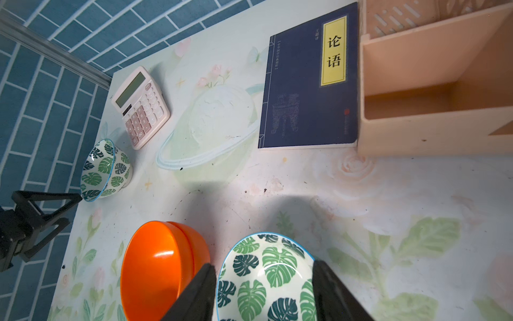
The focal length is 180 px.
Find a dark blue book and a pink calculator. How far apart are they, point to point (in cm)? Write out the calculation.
Dark blue book: at (310, 91), depth ≈ 25.2 cm
Pink calculator: at (138, 100), depth ≈ 42.1 cm
Gap across the image ≈ 35.9 cm
Depth gap = 42.1 - 25.2 = 16.9 cm
Distance = √(gap across the image² + depth gap²) = √(35.9² + 16.9²) = 39.7 cm
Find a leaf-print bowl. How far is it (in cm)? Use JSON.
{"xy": [264, 284], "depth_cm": 22.0}
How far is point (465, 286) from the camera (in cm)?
15.5
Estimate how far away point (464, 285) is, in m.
0.156
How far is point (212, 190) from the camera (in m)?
0.299
